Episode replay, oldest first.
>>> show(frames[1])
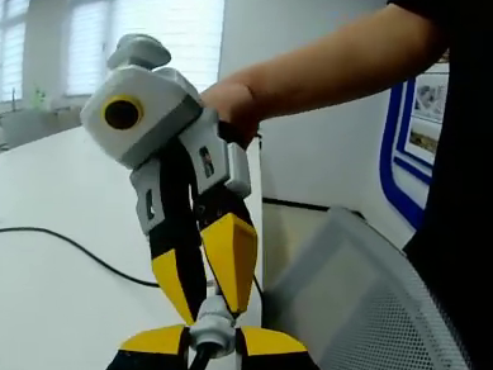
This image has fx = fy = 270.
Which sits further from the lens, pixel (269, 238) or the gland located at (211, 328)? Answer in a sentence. Between the gland located at (211, 328) and pixel (269, 238), the object deeper in the scene is pixel (269, 238).
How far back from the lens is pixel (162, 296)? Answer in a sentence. The camera is separated from pixel (162, 296) by 34.1 cm.
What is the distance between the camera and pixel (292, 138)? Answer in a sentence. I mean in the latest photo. From where the picture was taken, pixel (292, 138) is about 237.4 cm away.
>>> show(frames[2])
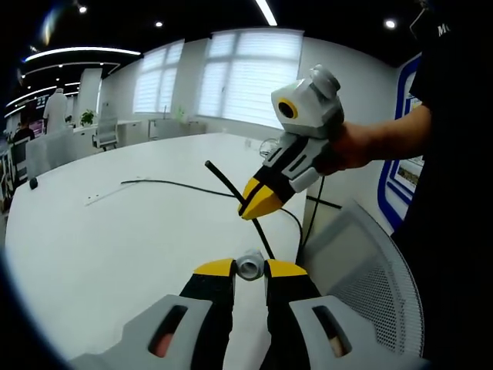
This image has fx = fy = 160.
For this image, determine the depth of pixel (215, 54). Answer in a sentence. The estimated depth of pixel (215, 54) from the camera is 227.7 cm.
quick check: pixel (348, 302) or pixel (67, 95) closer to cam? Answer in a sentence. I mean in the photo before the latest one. Of pixel (348, 302) and pixel (67, 95), the one in front from the camera's view is pixel (348, 302).
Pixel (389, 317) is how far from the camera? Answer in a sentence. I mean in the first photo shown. The camera sees pixel (389, 317) at a depth of 21.2 cm.
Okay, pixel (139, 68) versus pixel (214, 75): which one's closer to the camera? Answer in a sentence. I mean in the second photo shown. Measured from the camera, the closer of pixel (139, 68) and pixel (214, 75) is pixel (214, 75).
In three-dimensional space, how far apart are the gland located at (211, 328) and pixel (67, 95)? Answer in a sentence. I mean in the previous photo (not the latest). The distance from the gland located at (211, 328) to pixel (67, 95) is 322.2 cm.
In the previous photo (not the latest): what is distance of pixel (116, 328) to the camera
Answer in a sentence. The picture puts pixel (116, 328) at a depth of 26.8 cm.
